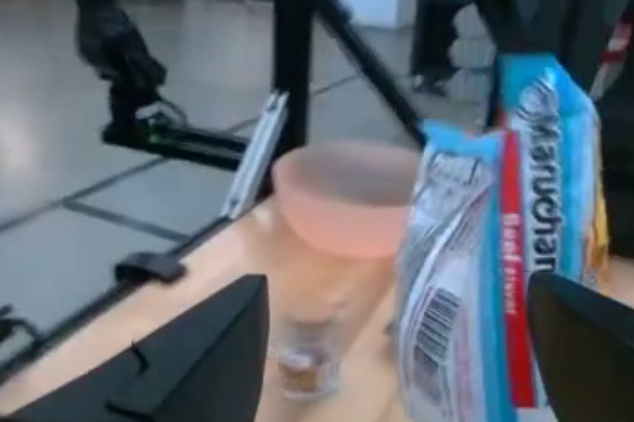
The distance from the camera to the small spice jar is 364 millimeters.
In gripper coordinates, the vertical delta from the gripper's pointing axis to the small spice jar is 164 millimeters down.
